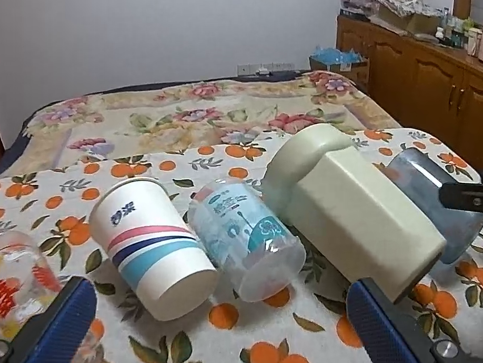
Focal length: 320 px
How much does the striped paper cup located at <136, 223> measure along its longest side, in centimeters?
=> 10.3 centimeters
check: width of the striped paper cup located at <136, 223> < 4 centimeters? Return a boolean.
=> false
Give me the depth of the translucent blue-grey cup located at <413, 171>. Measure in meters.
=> 0.255 meters
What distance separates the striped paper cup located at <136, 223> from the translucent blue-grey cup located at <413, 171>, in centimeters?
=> 23.7 centimeters
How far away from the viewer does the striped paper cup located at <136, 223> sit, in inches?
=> 8.1 inches
